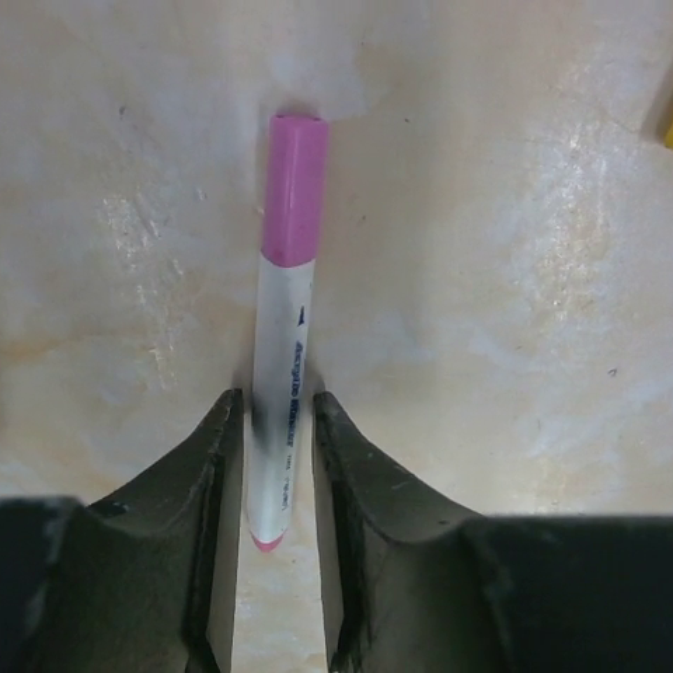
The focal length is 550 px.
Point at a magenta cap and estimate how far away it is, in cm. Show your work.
Location: (296, 154)
Opposite edges: (289, 267), (300, 116)
Size in the image = sqrt((300 - 289)**2 + (267 - 116)**2) = 151 px
Real size ~ 3.2 cm
Distance = focal length * real size / size in the image = 550 * 3.2 / 151 = 11.7 cm
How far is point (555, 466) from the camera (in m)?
0.156
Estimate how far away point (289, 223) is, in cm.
12.0
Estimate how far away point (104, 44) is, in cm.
11.1
